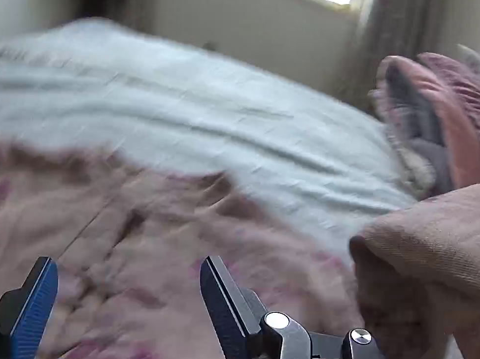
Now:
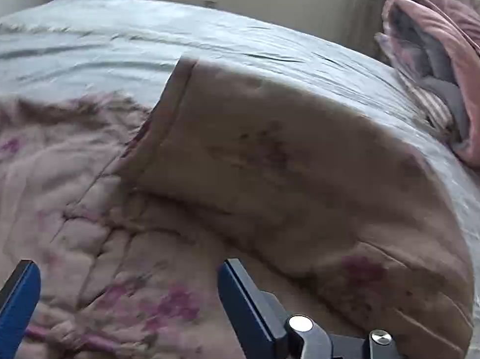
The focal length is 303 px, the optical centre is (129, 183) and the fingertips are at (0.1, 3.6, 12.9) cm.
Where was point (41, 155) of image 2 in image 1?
[28, 204]
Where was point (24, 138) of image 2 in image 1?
[14, 183]
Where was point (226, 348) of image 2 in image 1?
out of view
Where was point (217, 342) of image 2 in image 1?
out of view
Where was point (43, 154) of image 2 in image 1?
[30, 203]
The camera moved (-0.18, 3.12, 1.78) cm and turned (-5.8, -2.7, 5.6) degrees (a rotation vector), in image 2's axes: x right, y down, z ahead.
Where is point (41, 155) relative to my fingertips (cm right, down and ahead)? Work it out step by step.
Same point in image 1: (28, 204)
Lens distortion: too large to triangulate
Depth ~ 32.1 cm
Right of the camera ~ -9.7 cm
Down from the camera ~ -3.0 cm
From the fingertips = (right, down, depth) - fingertips = (-9.7, -3.0, 32.1) - (0.1, 3.6, 12.9) = (-9.8, -6.6, 19.2) cm
Between the fingers? no
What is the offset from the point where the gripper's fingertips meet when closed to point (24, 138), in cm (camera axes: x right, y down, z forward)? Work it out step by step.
Same point in image 1: (14, 183)
Lens distortion: too large to triangulate
Depth ~ 34.1 cm
Right of the camera ~ -12.5 cm
Down from the camera ~ -5.2 cm
From the fingertips = (right, down, depth) - fingertips = (-12.5, -5.2, 34.1) - (0.1, 3.6, 12.9) = (-12.6, -8.8, 21.2) cm
Between the fingers? no
